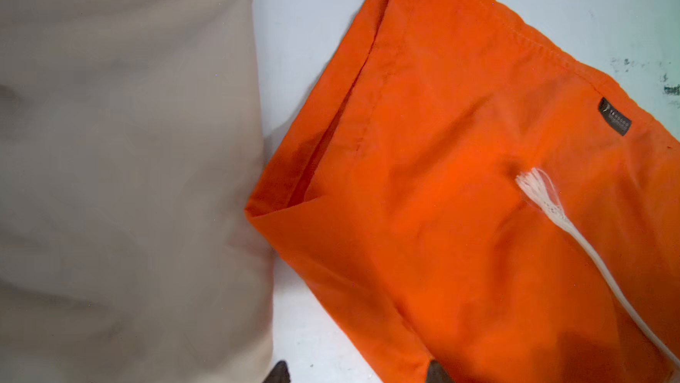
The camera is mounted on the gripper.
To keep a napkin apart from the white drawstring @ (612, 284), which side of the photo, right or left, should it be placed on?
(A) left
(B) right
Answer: A
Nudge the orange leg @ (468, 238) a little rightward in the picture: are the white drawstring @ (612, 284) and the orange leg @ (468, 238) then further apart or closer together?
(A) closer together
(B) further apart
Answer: A
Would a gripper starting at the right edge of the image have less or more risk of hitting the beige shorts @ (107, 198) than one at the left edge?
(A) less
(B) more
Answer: A
